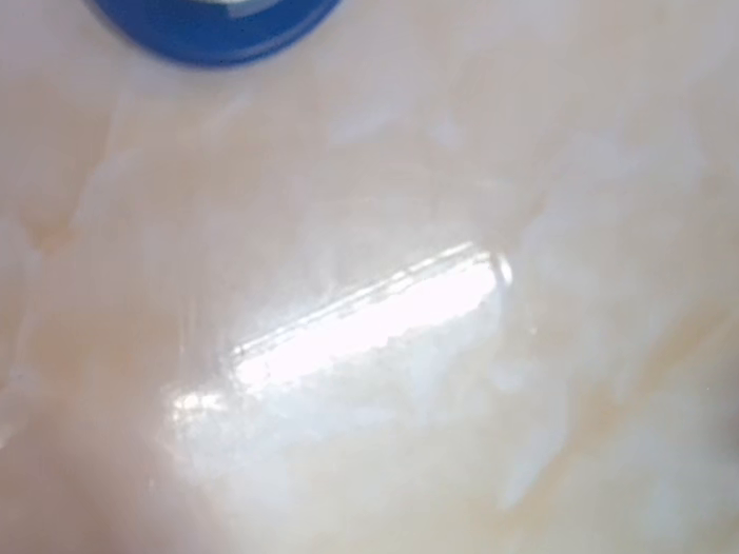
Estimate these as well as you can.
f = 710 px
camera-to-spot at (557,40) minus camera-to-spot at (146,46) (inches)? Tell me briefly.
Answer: That's about 1.0 inches.
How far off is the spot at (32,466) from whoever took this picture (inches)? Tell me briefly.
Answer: Its depth is about 3.8 inches.
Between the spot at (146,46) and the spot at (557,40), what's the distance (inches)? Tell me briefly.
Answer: Approximately 2.1 inches.
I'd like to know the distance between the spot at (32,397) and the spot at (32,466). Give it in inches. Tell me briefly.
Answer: Around 0.4 inches, point to point.
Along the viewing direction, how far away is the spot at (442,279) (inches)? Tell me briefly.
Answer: Close to 4.4 inches.
